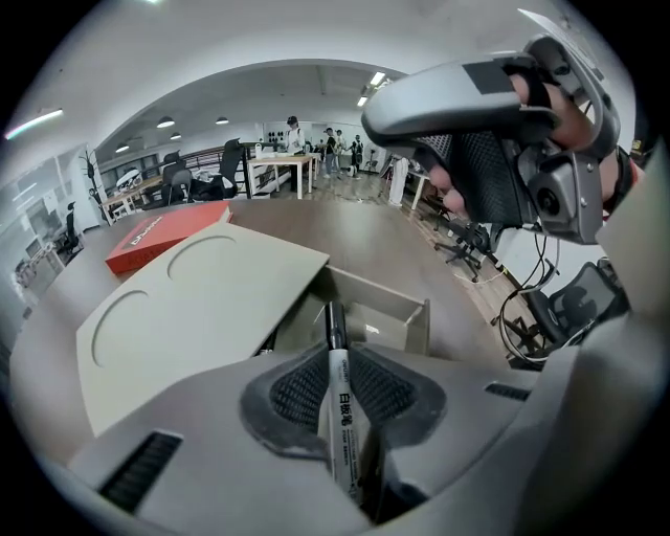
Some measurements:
How much farther away does the point at (267, 208) sit than the marker at pixel (342, 414)? Answer in a sentence.
Answer:
That's about 287 mm.
Can you tell how far the grey box at pixel (200, 305) is from the camera? Answer in a sentence.
Answer:
The grey box at pixel (200, 305) sits about 92 mm away.
At what distance from the camera does the point at (285, 228) appear? Tell me briefly.
Answer:
Around 290 mm.
how far apart the marker at pixel (342, 414) and the grey box at pixel (200, 305)
Answer in a sentence.
Answer:
The distance is about 122 mm.
Depth of the point at (276, 223) from the viewer? Answer in a sentence.
Answer:
I'd say 305 mm.
